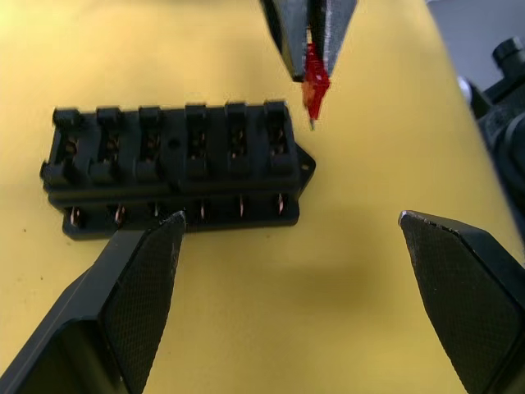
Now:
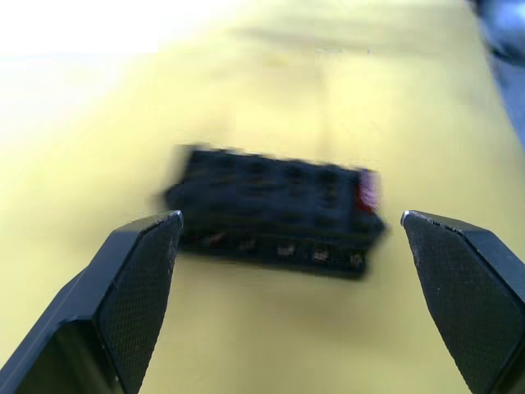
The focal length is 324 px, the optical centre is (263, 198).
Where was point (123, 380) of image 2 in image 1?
on the gripper
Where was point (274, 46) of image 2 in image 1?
out of view
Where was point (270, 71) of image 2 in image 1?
out of view
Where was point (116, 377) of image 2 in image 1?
on the gripper
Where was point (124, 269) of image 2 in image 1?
on the gripper
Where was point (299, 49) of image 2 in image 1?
out of view
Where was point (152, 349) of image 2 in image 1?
on the gripper
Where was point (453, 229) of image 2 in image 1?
on the gripper
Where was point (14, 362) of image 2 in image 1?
on the gripper
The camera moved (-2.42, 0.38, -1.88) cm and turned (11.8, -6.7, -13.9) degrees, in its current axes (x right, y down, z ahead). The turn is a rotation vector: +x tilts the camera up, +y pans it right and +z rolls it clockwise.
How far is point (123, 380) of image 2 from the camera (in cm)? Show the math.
In image 1: it moves with the camera, so can't triangulate
Estimated depth ≈ 6.3 cm
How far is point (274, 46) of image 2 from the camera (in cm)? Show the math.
In image 1: out of view, so can't triangulate
Estimated depth ≈ 26.8 cm
